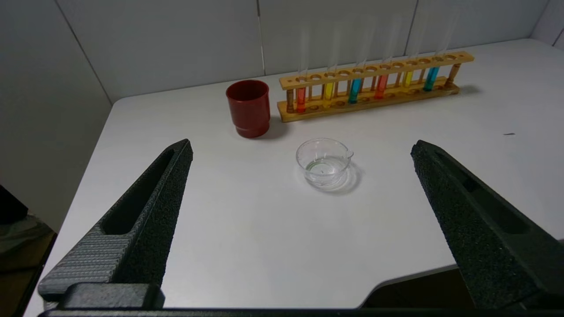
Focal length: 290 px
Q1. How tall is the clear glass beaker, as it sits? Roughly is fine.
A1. 3 centimeters

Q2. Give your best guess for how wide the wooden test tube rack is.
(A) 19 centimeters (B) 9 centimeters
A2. (B) 9 centimeters

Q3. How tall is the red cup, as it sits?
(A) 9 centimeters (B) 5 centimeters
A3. (A) 9 centimeters

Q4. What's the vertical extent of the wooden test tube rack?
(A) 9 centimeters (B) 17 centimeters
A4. (A) 9 centimeters

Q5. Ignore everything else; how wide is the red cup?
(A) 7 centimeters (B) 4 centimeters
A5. (A) 7 centimeters

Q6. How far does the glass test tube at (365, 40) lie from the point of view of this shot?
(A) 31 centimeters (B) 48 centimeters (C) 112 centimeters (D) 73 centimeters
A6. (D) 73 centimeters

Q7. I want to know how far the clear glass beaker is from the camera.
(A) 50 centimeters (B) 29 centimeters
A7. (A) 50 centimeters

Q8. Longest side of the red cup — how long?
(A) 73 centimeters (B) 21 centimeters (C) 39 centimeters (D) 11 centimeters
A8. (D) 11 centimeters

